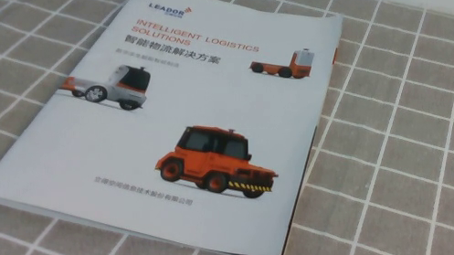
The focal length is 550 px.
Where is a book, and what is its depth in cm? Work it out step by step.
Position in the image: (175, 111)
Opposite edges: (60, 87), (313, 141)
Span in the image = √((313 − 60)² + (141 − 87)²) = 259 px
Actual span ≈ 22.0 cm
Distance = focal length × actual span ÷ span in the image = 550 × 22.0 ÷ 259 = 46.7 cm
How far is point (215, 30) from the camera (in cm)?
54.5
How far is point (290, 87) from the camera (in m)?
0.491
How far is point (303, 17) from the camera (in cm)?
57.2
